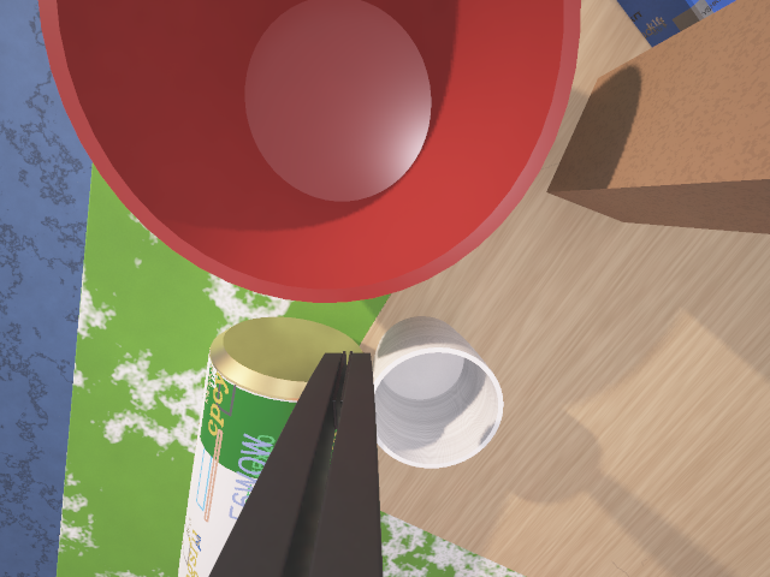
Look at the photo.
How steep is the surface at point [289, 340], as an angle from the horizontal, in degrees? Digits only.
90
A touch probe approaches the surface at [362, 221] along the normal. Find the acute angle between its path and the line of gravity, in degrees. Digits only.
60
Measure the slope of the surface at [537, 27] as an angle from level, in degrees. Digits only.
68
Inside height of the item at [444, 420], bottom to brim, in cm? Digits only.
4.4
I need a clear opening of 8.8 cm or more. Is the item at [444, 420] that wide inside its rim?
No
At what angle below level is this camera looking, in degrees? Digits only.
75
